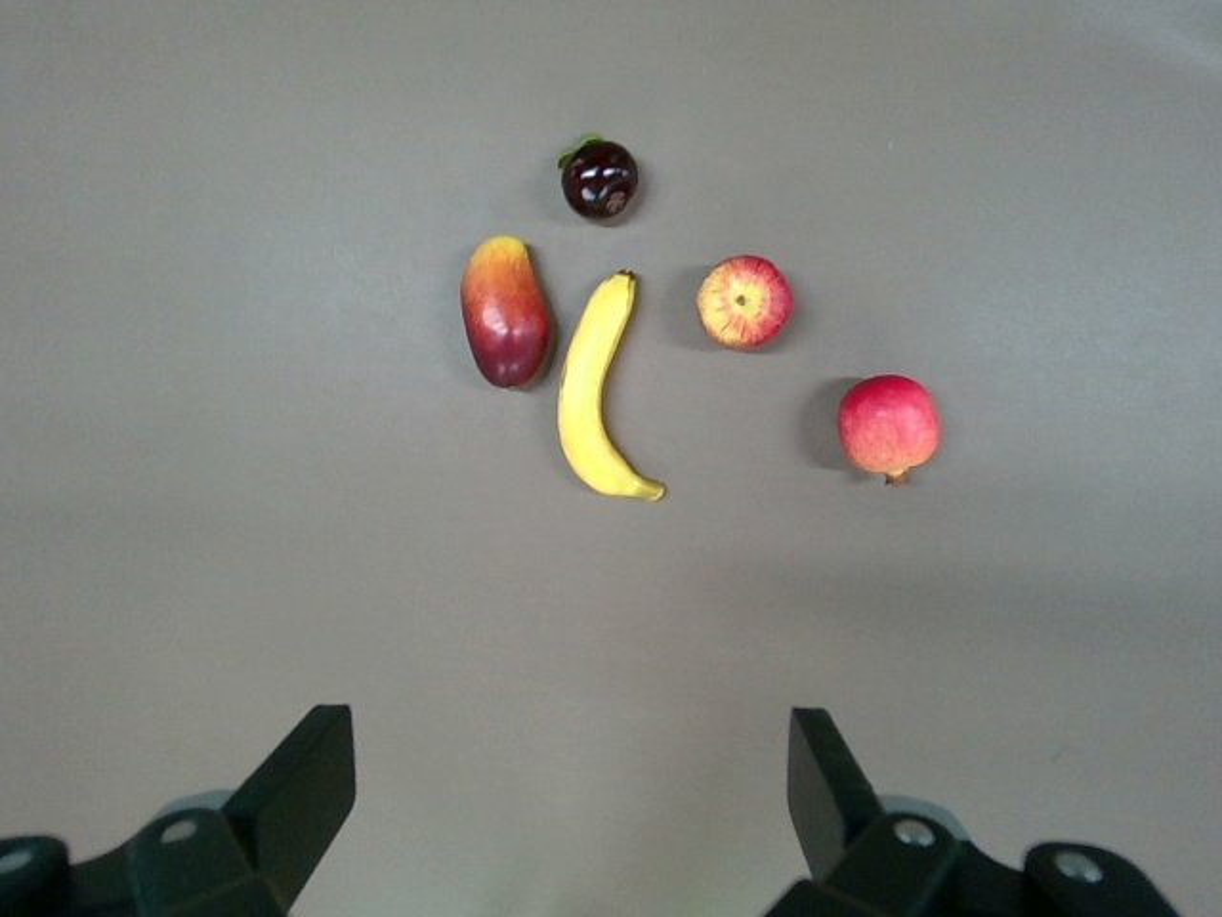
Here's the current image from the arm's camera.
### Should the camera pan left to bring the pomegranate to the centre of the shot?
No.

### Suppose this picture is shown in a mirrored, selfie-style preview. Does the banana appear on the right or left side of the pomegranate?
Right.

